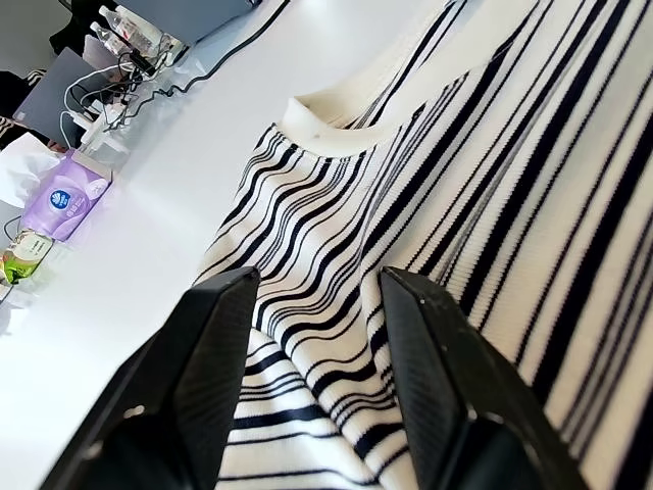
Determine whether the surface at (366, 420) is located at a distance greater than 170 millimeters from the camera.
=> no
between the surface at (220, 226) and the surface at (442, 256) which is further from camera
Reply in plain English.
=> I'd go with the surface at (220, 226).
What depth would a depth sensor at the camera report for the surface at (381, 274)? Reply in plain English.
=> About 89 millimeters.
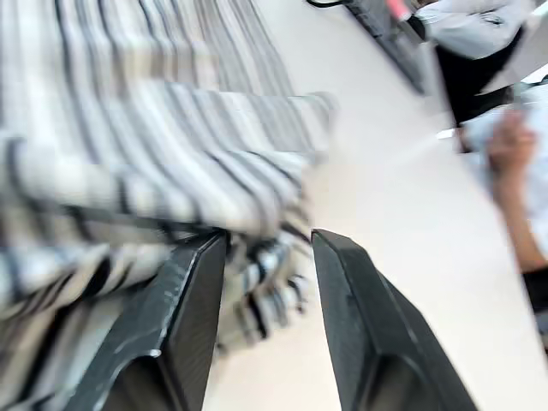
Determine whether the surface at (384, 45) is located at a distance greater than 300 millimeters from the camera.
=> yes
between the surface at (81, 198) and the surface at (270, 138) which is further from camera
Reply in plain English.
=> I'd go with the surface at (270, 138).
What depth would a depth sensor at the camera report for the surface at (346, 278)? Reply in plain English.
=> About 64 millimeters.
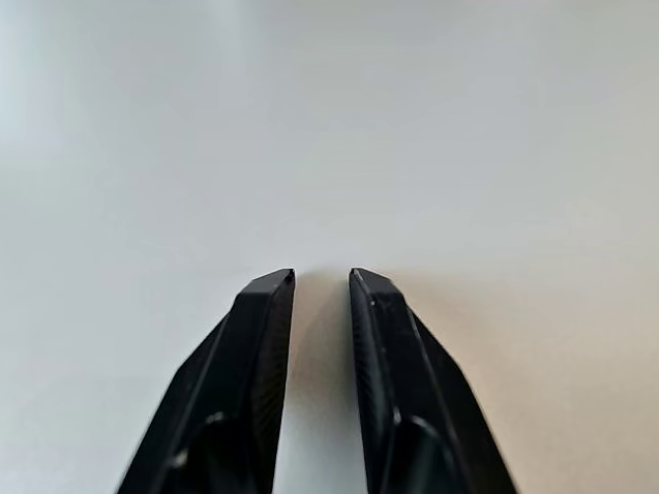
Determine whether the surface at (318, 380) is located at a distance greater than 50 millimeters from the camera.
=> yes
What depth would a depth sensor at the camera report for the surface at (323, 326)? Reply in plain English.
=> About 96 millimeters.
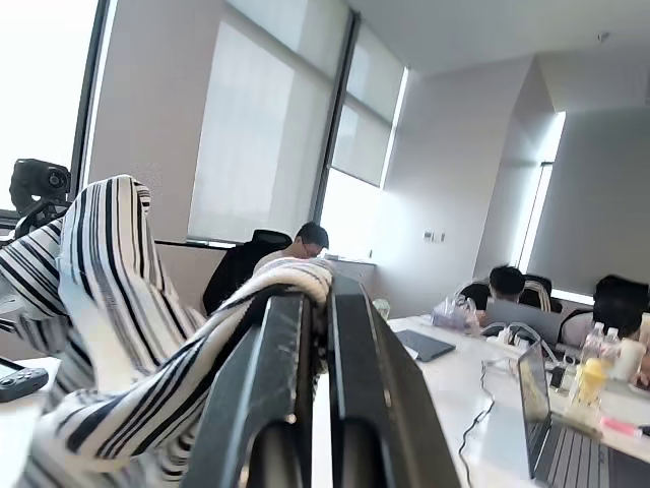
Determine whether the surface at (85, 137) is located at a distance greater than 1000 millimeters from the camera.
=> yes
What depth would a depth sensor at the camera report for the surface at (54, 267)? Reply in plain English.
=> About 220 millimeters.
